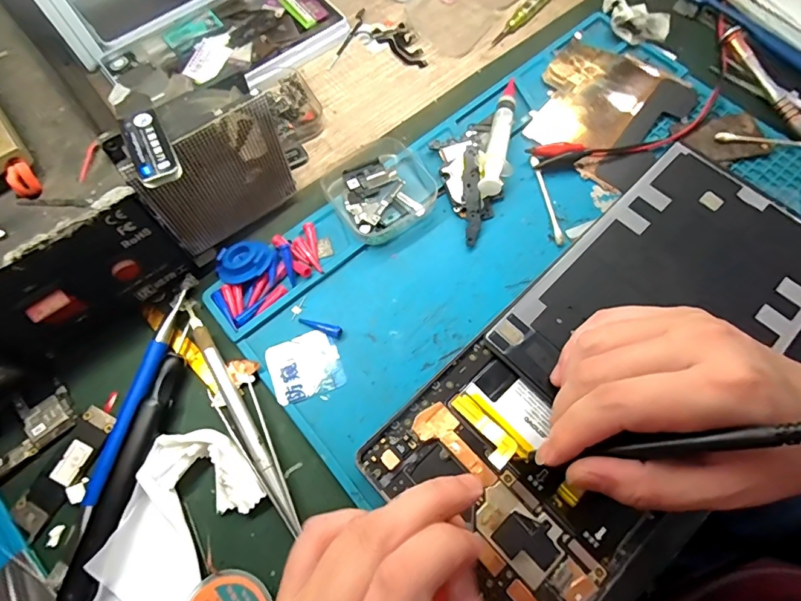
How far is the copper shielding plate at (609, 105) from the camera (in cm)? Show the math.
Edges: (542, 79), (652, 157)
True size parallel to the image plane ~ 9.8 cm
Apparent size = sqrt((652 - 542)**2 + (157 - 79)**2) = 135 px
Focal length ~ 450 px
Distance = focal length * true size / apparent size = 450 * 9.8 / 135 = 32.7 cm
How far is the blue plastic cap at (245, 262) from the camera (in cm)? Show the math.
Edges: (215, 271), (274, 250)
True size parallel to the image plane ~ 3.8 cm
Apparent size = sqrt((274 - 215)**2 + (271 - 250)**2) = 63 px
Distance = focal length * true size / apparent size = 450 * 3.8 / 63 = 27.1 cm
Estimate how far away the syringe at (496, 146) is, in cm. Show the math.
Edges: (511, 79), (491, 197)
True size parallel to the image plane ~ 8.2 cm
Apparent size = sqrt((511 - 491)**2 + (197 - 79)**2) = 120 px
Distance = focal length * true size / apparent size = 450 * 8.2 / 120 = 30.7 cm
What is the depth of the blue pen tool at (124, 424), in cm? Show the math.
Edges: (186, 289), (82, 521)
True size parallel to the image plane ~ 14.1 cm
Apparent size = sqrt((186 - 82)**2 + (521 - 289)**2) = 254 px
Distance = focal length * true size / apparent size = 450 * 14.1 / 254 = 25.0 cm
